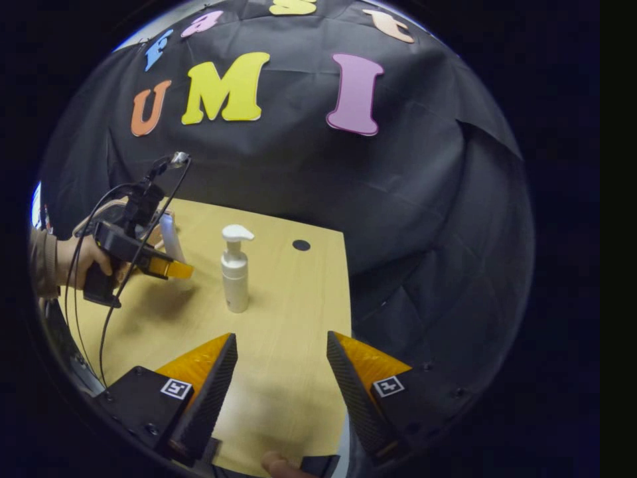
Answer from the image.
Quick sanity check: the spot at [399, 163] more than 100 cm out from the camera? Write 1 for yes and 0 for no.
0
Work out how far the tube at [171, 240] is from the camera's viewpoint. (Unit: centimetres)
around 29.3 cm
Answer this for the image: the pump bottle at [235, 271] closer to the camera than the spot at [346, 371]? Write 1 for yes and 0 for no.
0
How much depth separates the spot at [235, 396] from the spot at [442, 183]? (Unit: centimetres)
around 38.0 cm
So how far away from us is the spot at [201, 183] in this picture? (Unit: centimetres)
around 66.3 cm
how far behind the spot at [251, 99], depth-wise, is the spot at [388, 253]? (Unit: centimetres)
around 31.4 cm
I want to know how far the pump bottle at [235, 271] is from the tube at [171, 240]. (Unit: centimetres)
around 13.5 cm
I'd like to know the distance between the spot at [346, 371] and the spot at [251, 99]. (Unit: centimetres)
around 71.9 cm
